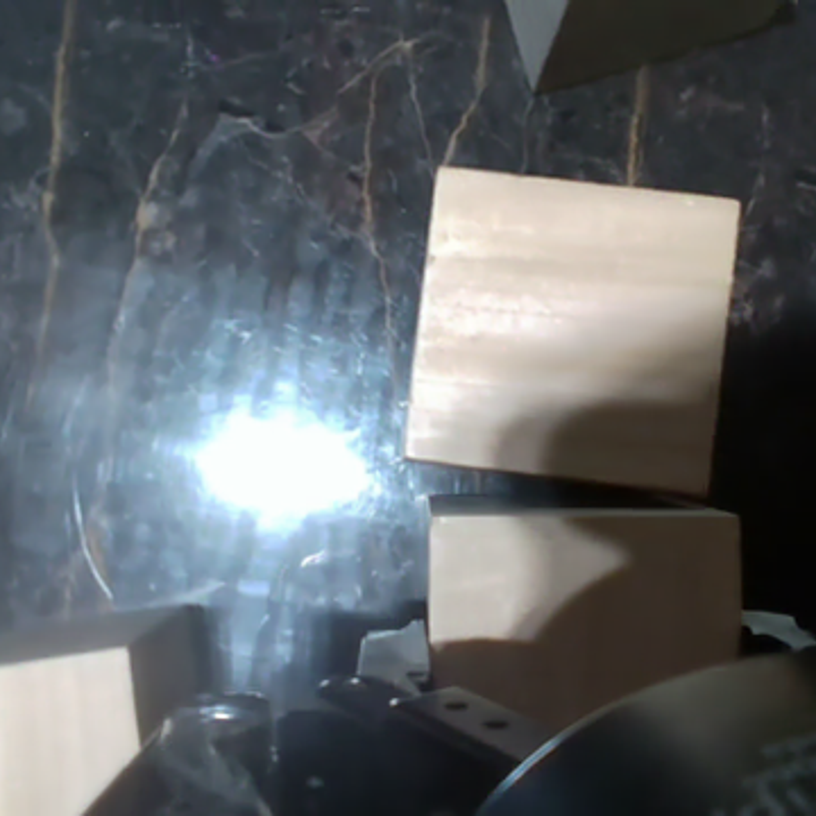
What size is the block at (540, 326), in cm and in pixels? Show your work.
Physical size ≈ 6.0 cm
Opposite edges: (419, 312), (721, 348)
Size in the image = √((721 - 419)² + (348 - 312)²) = 304 px
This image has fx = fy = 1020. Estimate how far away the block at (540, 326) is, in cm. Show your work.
Depth = focal length · physical size / size in the image = 1020 · 6.0 / 304 = 20.1 cm
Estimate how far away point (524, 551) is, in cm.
16.8
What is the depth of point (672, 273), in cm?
20.3
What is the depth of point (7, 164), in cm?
26.2
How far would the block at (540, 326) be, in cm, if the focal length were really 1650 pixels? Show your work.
Depth = focal length · physical size / size in the image = 1650 · 6.0 / 304 = 32.6 cm
